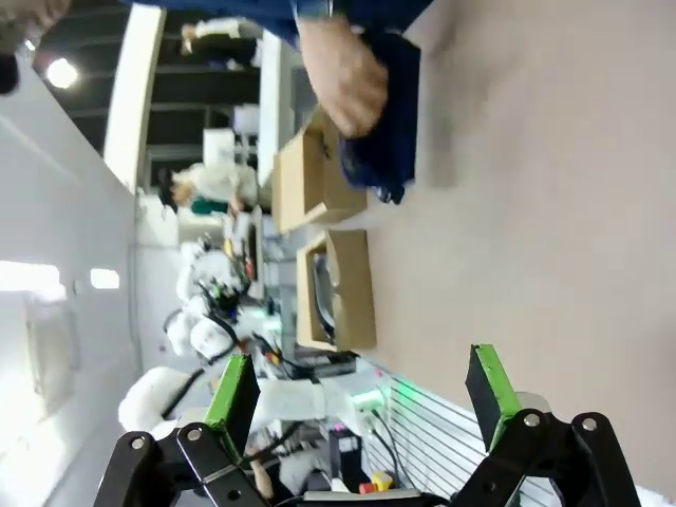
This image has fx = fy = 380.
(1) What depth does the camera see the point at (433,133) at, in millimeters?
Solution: About 532 millimeters from the camera.
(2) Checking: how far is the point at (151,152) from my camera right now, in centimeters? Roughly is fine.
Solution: Roughly 541 centimeters.
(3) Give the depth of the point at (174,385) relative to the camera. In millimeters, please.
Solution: 1027 millimeters or so.
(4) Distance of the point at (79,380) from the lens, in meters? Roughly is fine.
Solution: Roughly 2.93 meters.
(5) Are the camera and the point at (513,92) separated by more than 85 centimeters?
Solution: no
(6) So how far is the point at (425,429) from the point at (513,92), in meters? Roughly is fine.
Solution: Roughly 0.73 meters in a straight line.
